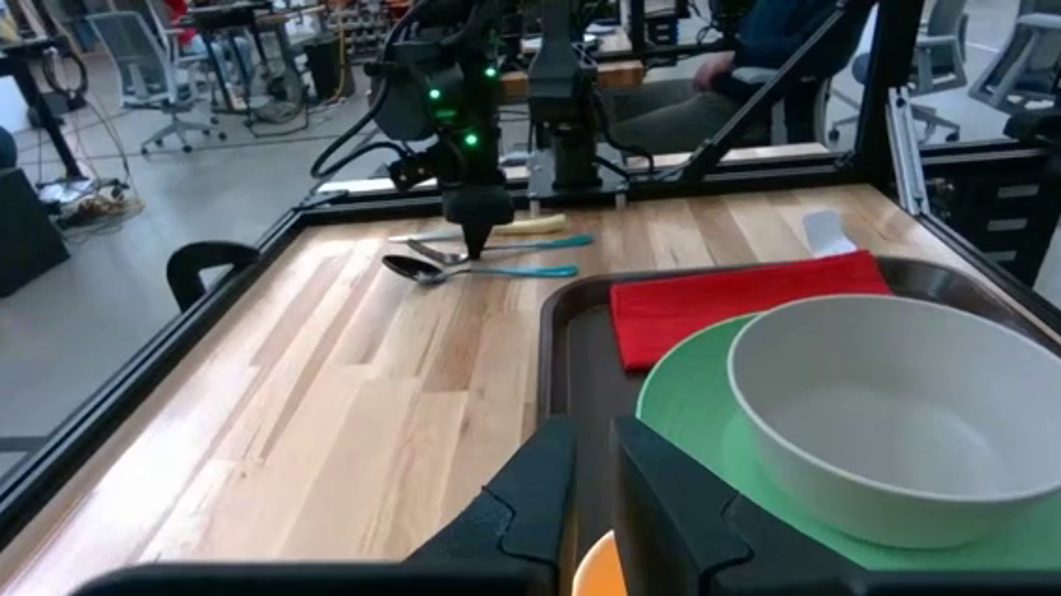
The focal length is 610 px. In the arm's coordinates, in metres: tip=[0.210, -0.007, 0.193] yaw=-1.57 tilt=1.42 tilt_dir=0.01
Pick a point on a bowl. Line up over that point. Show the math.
Bowl: pixel (928, 424)
Spot straight below the gripper: below the picture
Error right in the picture ≈ 0.210 m
Error up in the picture ≈ 0.212 m
Picture right, in the arm's axes = (cos(yaw), sin(yaw)) = (cos(-1.57), sin(-1.57)) = (0.001, -1.000)
Picture up, in the arm's axes = (-sin(yaw), cos(yaw)) = (1.000, 0.001)
Move = error right × picture right + error up × picture up = 0.210 × (0.001, -1.000) + 0.212 × (1.000, 0.001) = (0.212, -0.210) m
New position = tip + move = (0.210, -0.007) + (0.212, -0.210) = (0.422, -0.217) m
Distance to move = √(0.212² + (-0.210)²) = 0.298 m
Lined up already (within 0.02 m)? 0.298 ≥ 0.02, so no
